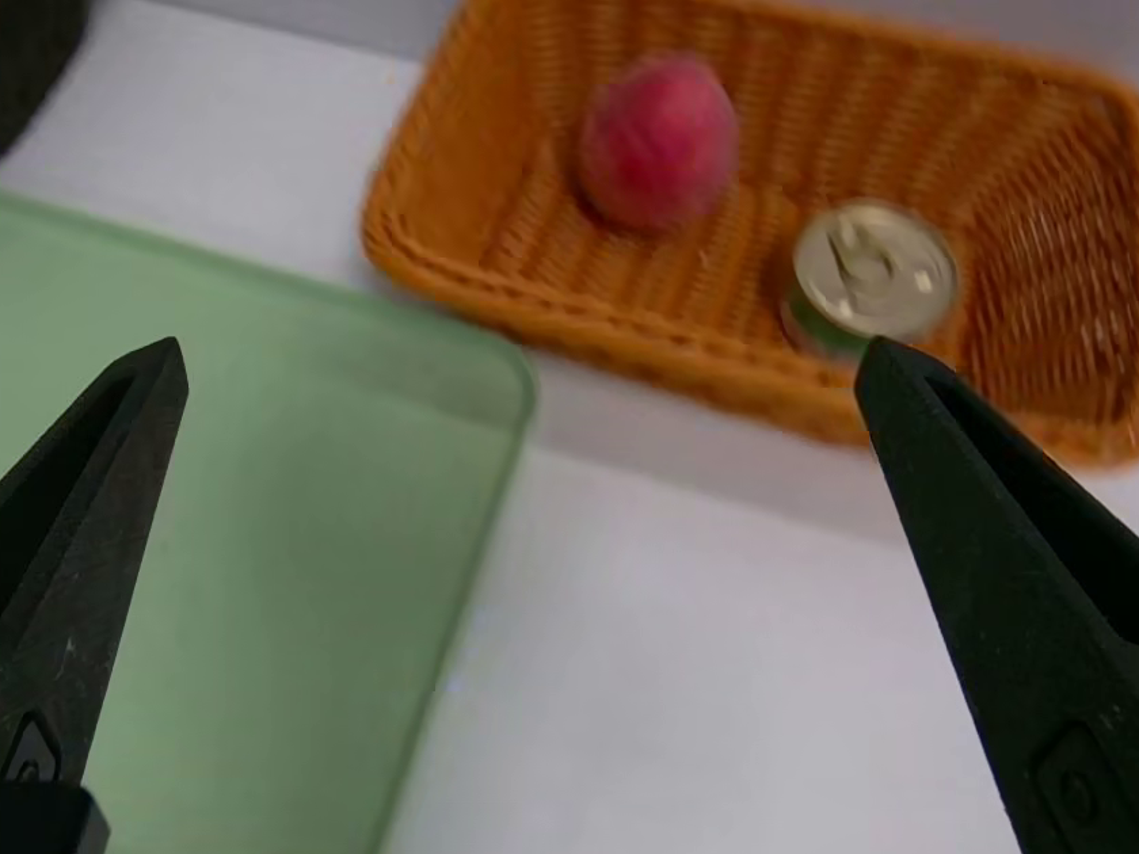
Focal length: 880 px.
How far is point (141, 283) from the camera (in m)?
0.432
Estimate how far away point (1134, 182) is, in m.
0.340
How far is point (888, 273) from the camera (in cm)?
36.7
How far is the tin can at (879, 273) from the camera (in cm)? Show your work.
Real size ≈ 7.0 cm
Opposite edges: (784, 300), (950, 253)
Size in the image = √((950 − 784)² + (300 − 253)²) = 173 px
Depth = focal length × real size / size in the image = 880 × 7.0 / 173 = 35.6 cm
